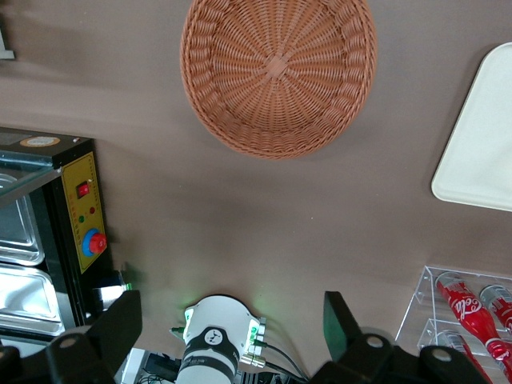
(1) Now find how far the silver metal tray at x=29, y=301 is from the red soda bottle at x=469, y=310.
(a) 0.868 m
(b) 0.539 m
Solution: a
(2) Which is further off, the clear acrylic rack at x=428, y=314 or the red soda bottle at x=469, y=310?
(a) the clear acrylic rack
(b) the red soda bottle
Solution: a
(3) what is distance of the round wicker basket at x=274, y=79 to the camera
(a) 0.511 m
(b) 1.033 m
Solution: a
